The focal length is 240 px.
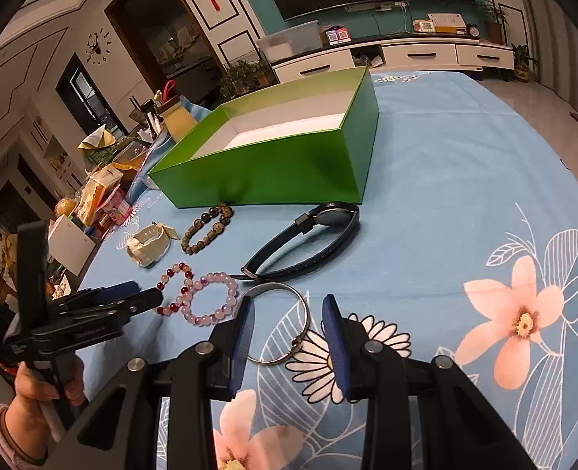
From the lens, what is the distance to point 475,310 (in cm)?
11.0

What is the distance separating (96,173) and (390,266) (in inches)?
21.84

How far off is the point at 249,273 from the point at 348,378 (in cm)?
12.8

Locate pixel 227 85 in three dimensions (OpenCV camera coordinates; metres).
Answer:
(-0.538, -1.310, 1.747)

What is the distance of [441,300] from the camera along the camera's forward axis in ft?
0.412

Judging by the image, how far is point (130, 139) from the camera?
1.829 ft

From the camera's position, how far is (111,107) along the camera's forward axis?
217.7 cm

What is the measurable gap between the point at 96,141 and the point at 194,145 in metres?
0.516

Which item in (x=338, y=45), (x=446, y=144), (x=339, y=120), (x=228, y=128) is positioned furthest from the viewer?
(x=338, y=45)

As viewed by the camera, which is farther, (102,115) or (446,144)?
(102,115)

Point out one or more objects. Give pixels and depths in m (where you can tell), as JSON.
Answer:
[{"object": "metal bangle", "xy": [282, 323]}, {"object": "brown bead bracelet", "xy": [209, 229]}, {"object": "flowered blue tablecloth", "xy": [469, 206], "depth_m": 0.156}, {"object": "black watch", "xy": [314, 241], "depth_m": 0.197}, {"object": "white watch", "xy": [148, 245], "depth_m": 0.257}, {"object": "open green box", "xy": [271, 171], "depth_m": 0.210}]

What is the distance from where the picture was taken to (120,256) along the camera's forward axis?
1.096ft

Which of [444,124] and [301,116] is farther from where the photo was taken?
[301,116]

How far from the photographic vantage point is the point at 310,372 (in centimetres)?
13.1

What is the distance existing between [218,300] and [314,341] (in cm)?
9.4

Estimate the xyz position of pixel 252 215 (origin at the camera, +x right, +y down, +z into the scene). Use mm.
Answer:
(-39, -21, 252)

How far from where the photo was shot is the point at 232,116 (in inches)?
15.95

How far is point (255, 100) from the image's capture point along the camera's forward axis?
365mm
